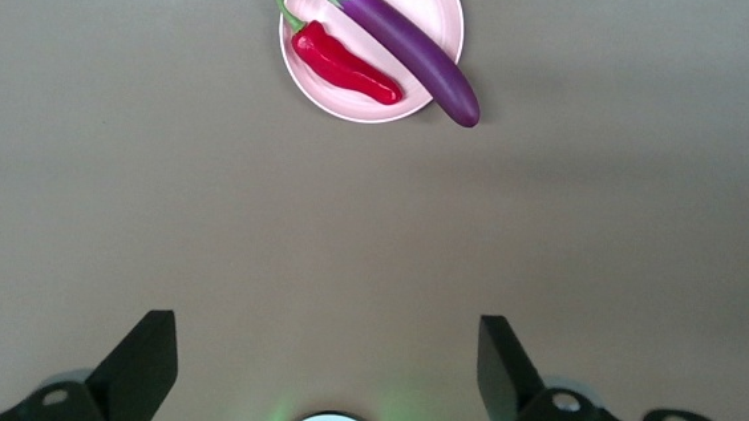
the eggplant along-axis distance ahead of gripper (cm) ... 37.7
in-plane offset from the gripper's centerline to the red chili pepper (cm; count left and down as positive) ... [3.1, -13.3]
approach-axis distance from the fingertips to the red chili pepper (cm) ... 39.5
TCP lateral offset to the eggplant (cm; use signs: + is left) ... -4.7
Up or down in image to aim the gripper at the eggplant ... up
